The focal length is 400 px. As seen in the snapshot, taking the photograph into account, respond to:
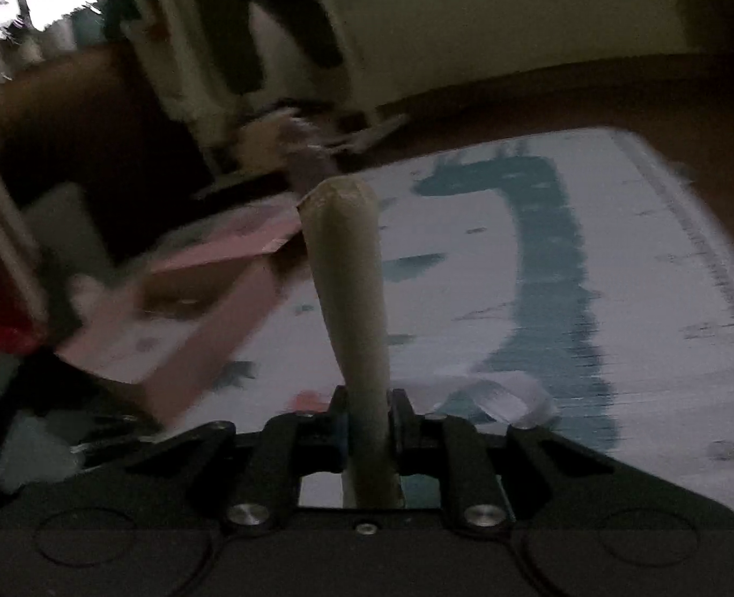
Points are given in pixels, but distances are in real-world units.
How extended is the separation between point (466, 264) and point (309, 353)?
18.4cm

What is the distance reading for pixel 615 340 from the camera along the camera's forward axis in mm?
246

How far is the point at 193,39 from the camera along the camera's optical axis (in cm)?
92.1

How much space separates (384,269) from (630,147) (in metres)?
0.48

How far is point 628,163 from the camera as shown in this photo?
48.3 centimetres

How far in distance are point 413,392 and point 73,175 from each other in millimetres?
1619

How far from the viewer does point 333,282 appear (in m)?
0.09

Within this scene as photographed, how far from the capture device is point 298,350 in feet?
1.27

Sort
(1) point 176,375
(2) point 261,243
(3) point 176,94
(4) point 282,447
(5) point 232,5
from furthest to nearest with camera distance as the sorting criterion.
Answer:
(3) point 176,94 → (5) point 232,5 → (2) point 261,243 → (1) point 176,375 → (4) point 282,447

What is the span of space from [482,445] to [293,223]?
0.51 meters

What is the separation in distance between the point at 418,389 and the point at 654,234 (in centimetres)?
28.7

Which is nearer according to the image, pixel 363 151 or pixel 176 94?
pixel 363 151

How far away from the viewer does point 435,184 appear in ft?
2.18

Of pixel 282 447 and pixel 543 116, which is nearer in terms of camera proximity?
pixel 282 447

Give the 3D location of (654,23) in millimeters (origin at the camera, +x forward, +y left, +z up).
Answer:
(897, -1044, 1011)

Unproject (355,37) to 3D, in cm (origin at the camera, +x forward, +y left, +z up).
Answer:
(135.5, 4.5, 104.6)

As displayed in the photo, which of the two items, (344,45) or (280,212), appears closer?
(280,212)

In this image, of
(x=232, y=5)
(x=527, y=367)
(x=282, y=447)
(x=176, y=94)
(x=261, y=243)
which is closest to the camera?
(x=282, y=447)

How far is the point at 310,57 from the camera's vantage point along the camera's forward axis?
124.9 centimetres

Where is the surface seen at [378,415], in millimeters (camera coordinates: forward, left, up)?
(105, -3, -32)

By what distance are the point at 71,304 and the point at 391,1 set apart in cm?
146.5

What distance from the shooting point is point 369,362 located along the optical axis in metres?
0.10

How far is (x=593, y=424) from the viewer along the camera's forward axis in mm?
202
